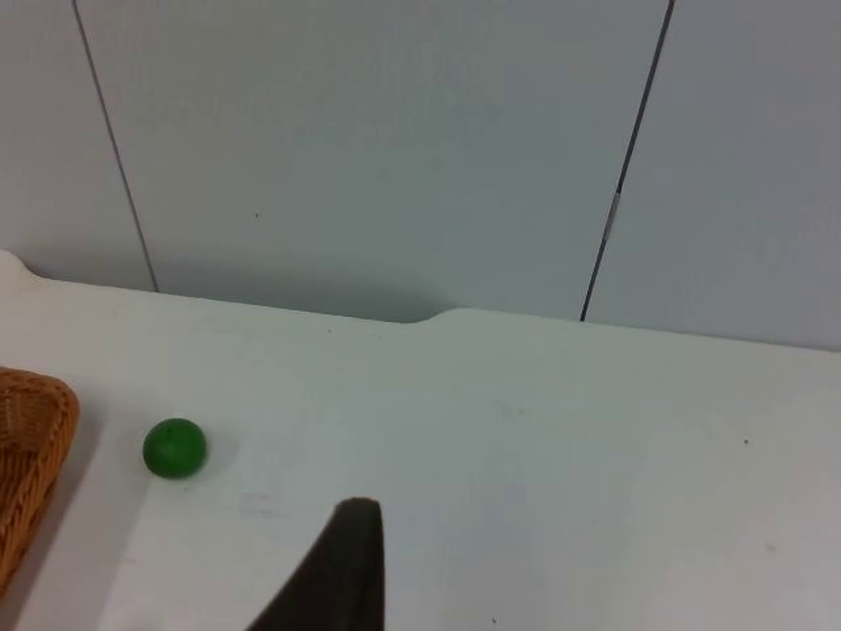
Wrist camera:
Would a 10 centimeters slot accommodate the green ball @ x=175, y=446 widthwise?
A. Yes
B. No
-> A. Yes
